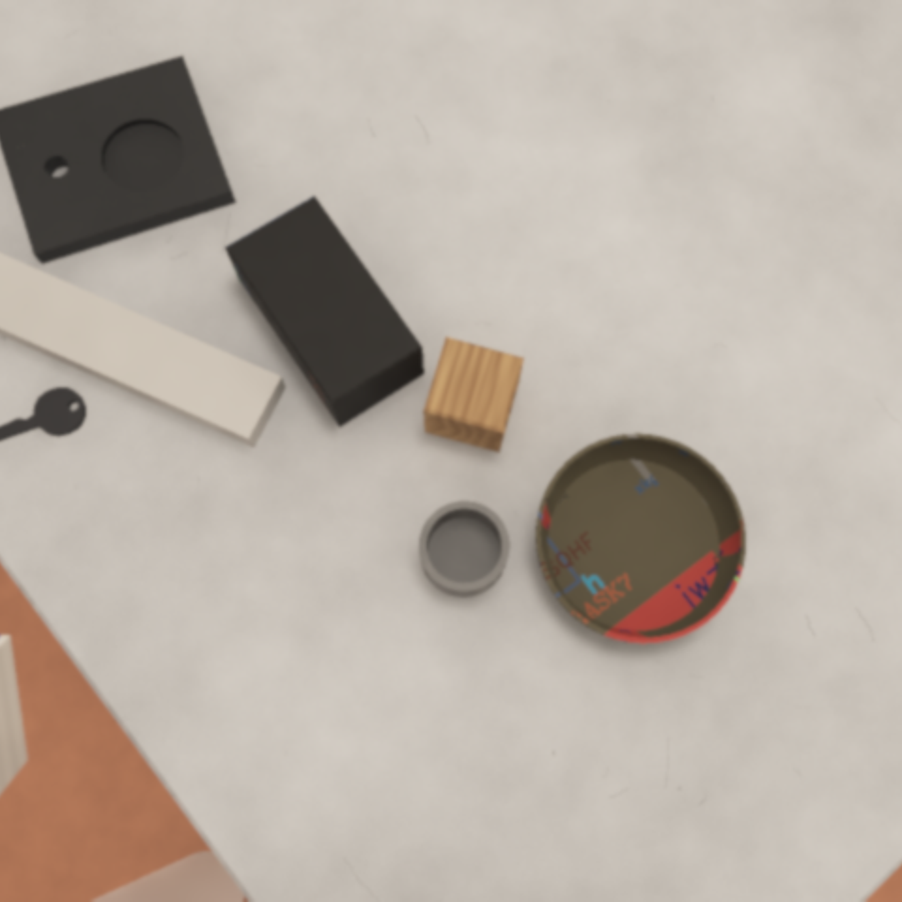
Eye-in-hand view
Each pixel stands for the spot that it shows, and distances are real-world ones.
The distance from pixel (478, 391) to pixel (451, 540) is 0.059m.
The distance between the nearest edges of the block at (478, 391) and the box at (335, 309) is 0.007m.
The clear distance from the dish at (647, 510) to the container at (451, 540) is 0.010m.
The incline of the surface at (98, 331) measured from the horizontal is 0°.
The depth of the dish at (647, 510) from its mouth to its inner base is 0.017m.
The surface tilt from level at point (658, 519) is 0°.
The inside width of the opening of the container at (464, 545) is 0.028m.
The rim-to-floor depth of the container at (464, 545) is 0.016m.
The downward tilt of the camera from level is 75°.
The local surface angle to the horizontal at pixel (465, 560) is 0°.
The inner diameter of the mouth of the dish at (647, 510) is 0.076m.
